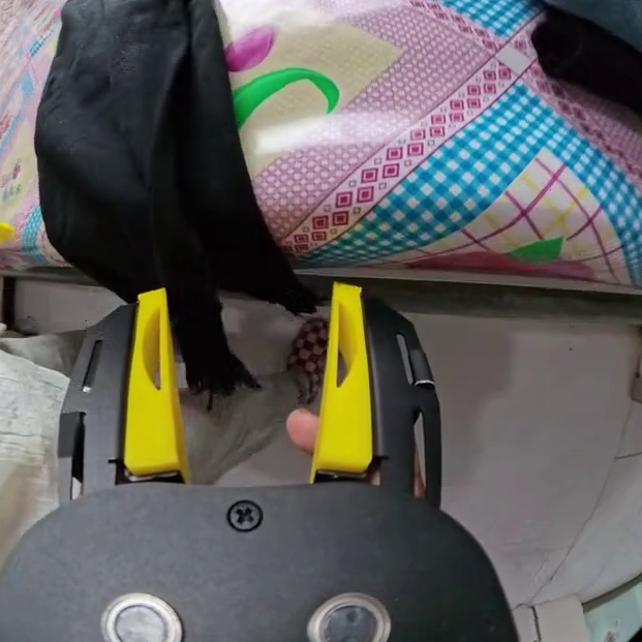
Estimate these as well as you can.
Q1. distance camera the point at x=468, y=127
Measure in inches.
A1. 7.0 inches

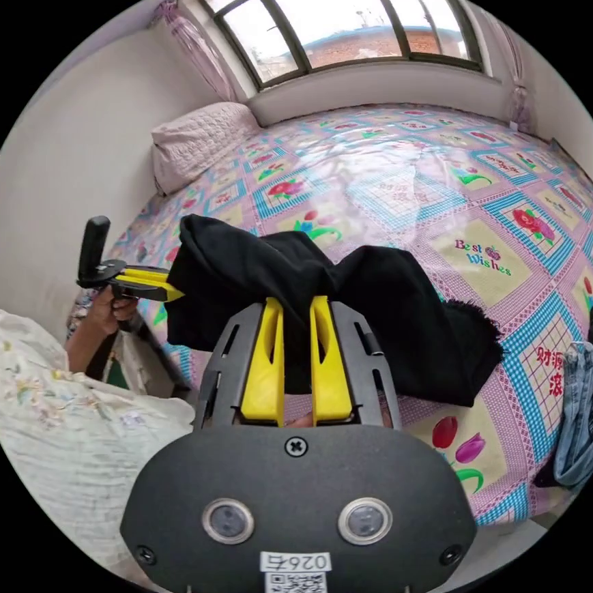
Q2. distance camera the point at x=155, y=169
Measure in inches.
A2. 57.5 inches

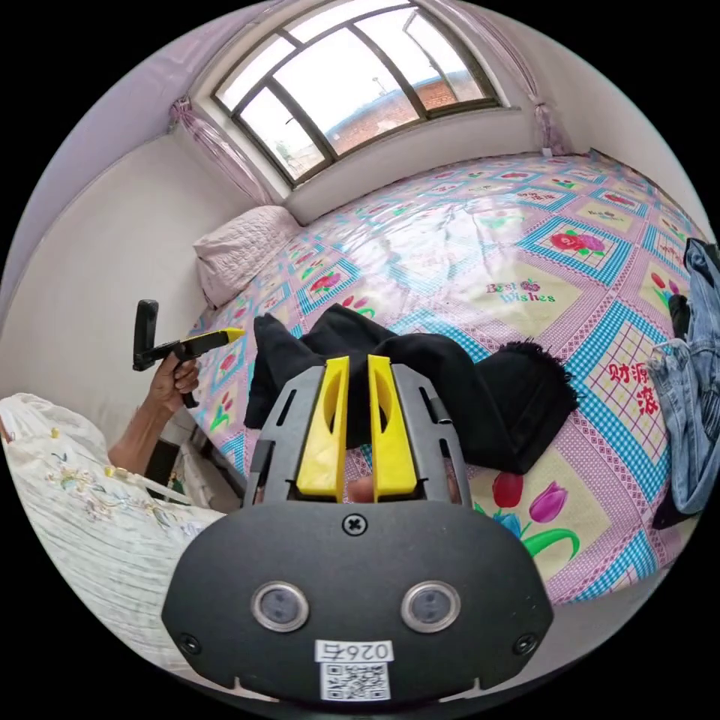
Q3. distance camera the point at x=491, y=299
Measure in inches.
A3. 15.8 inches

